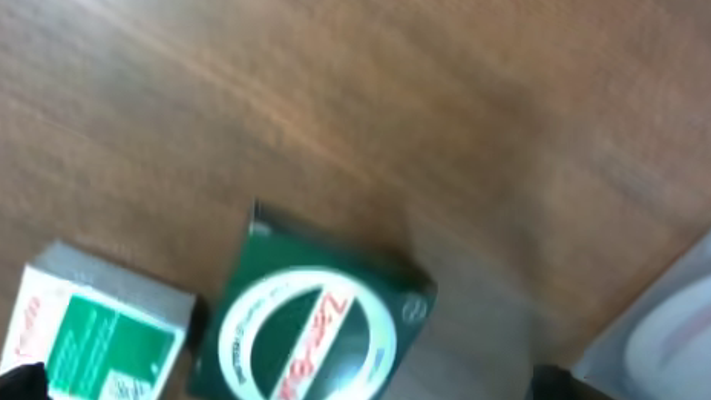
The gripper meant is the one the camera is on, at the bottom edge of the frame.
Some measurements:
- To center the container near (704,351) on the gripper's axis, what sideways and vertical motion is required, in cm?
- 12.7cm to the right / 3.2cm down.
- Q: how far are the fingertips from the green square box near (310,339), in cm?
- 5.9cm.
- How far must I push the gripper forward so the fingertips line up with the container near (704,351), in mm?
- 46mm.
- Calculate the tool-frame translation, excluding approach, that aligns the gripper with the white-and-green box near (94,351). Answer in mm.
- 59mm to the left / 33mm down.
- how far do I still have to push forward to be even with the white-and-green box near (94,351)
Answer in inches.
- 1.9in.
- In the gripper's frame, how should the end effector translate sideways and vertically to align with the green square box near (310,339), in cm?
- 0.7cm to the right / 3.0cm down.
